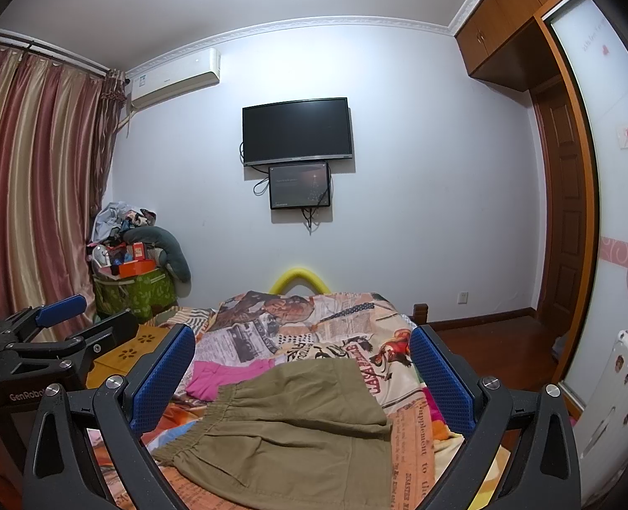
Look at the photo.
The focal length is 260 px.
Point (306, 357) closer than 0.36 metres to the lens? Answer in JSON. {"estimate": false}
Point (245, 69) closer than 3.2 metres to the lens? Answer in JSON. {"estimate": true}
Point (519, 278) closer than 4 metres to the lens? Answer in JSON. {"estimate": true}
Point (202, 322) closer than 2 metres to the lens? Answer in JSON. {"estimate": true}
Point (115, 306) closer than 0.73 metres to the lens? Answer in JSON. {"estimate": false}
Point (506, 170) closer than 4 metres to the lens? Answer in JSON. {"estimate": true}
